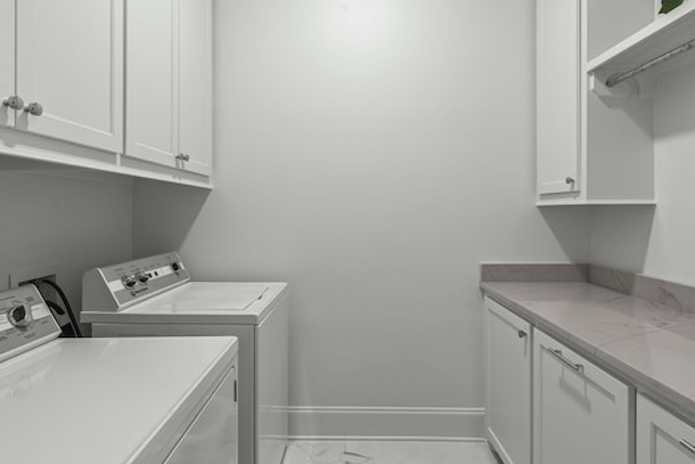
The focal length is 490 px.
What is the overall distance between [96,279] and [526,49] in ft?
7.39

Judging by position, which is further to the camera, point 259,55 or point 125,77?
point 259,55

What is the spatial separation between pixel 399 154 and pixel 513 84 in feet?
2.26

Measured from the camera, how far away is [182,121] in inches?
80.9

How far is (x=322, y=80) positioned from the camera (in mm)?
2519

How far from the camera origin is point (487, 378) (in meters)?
2.48

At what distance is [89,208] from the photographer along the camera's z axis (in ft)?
6.91

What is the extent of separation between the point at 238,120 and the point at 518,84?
146 centimetres

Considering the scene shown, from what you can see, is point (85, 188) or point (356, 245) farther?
point (356, 245)

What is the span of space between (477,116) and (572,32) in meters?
0.59

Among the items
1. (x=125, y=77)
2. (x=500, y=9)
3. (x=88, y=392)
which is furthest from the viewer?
(x=500, y=9)

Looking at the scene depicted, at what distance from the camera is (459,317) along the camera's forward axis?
256cm

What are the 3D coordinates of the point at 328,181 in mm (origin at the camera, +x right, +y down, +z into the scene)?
(-96, -264, 2542)

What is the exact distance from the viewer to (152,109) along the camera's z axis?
1.73m

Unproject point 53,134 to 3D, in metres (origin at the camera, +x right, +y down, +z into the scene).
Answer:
(-0.69, -0.23, 1.14)

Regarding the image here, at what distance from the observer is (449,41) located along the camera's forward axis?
2498 millimetres

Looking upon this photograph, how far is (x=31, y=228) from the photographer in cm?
168

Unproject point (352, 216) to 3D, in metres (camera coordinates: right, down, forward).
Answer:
(0.03, -0.08, 2.55)

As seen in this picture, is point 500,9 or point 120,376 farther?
point 500,9

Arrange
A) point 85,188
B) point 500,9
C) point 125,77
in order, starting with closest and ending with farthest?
point 125,77
point 85,188
point 500,9

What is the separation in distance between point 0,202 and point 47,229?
0.82 ft

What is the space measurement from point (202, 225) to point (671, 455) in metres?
2.15

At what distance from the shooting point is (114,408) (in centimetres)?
95
